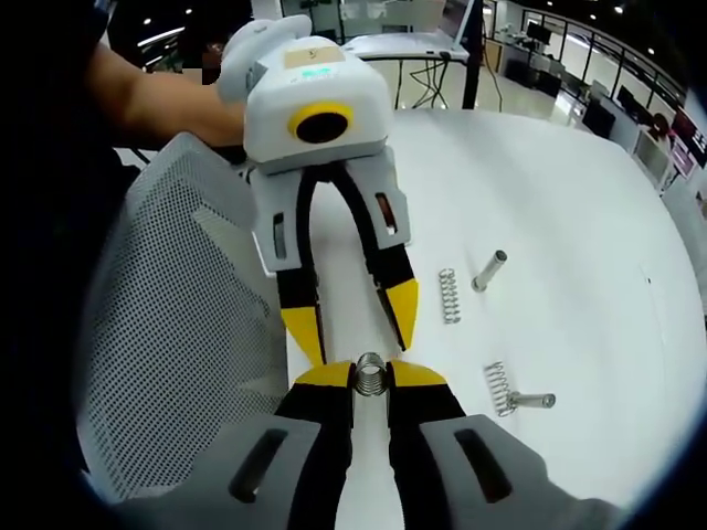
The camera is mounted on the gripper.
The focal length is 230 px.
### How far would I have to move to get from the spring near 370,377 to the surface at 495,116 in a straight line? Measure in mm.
583 millimetres.

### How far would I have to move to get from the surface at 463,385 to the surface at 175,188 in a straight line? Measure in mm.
310 millimetres.

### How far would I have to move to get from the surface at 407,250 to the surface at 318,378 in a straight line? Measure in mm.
178 millimetres.

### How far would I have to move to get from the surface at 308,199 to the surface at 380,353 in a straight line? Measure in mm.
139 millimetres.

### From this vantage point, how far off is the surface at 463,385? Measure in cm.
16.9 centimetres.

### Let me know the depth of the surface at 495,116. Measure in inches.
16.0 inches.

